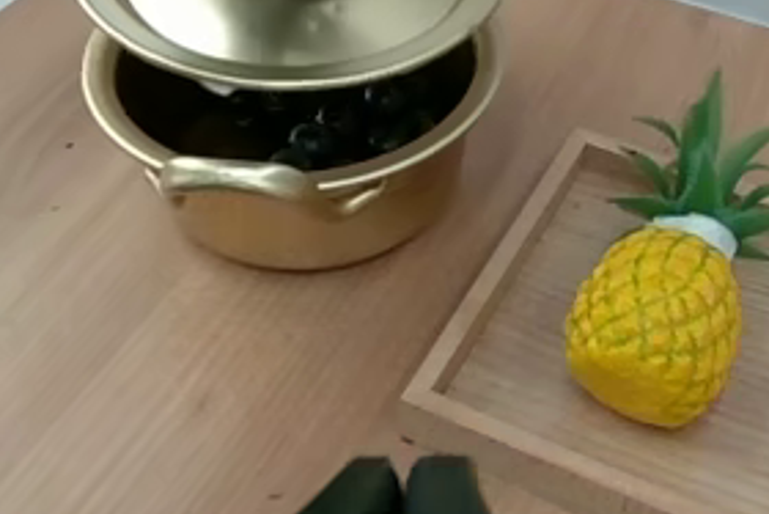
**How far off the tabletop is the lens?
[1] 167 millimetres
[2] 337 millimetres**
2

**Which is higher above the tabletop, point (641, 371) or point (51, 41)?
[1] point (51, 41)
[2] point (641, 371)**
2

